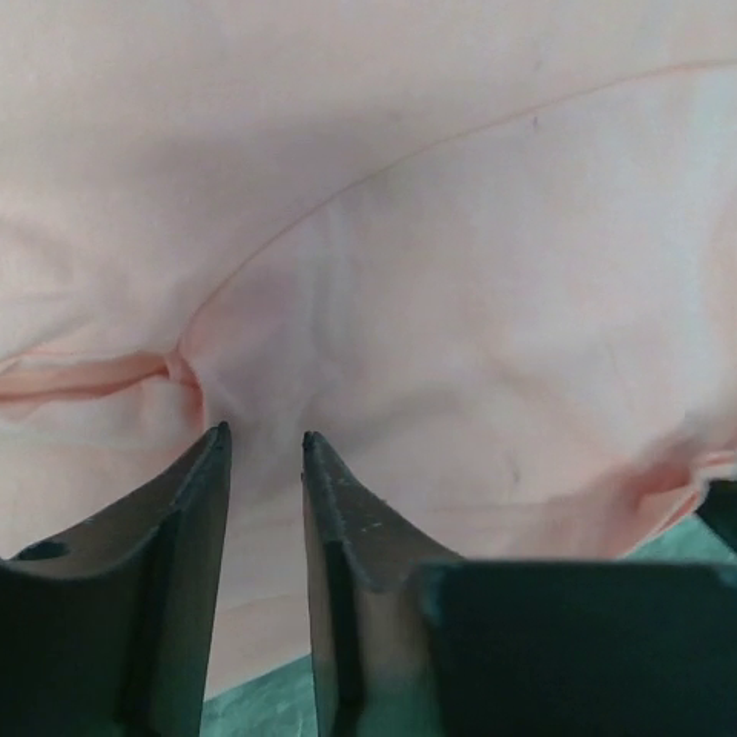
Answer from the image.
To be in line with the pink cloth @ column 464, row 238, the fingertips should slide 6 cm to the right.
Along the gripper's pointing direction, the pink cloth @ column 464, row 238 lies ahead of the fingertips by 6 cm.
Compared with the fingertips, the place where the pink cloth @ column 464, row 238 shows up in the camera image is higher.
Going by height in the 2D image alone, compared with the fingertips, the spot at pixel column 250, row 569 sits lower.
